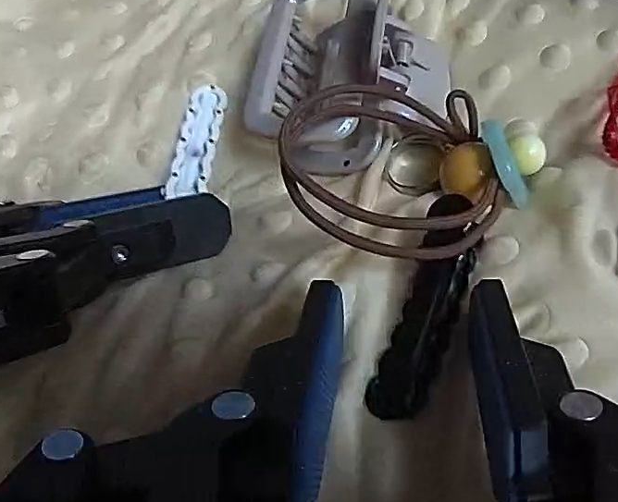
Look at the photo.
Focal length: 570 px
1. please estimate depth for pixel (x=460, y=17)
1. 26.5 cm 2. 18.0 cm 3. 12.3 cm 4. 8.4 cm
2. 18.0 cm
2. How far is the black clip at (x=423, y=344) from where the picture was taken?
1. 12.1 cm 2. 2.9 cm 3. 6.0 cm 4. 1.5 cm
1. 12.1 cm
3. Give the depth of pixel (x=293, y=450) relative to the camera.
1. 25.4 cm 2. 13.8 cm 3. 7.6 cm
3. 7.6 cm
4. Which of pixel (x=330, y=394) and pixel (x=278, y=493) is at the greater distance from the camera?
1. pixel (x=330, y=394) 2. pixel (x=278, y=493)
1. pixel (x=330, y=394)
5. What's the camera depth reading for pixel (x=522, y=386)?
1. 8.4 cm 2. 2.0 cm 3. 1.0 cm 4. 4.1 cm
1. 8.4 cm
6. Of the two, pixel (x=288, y=284) and pixel (x=361, y=500), which one is farther back?
1. pixel (x=361, y=500) 2. pixel (x=288, y=284)
2. pixel (x=288, y=284)
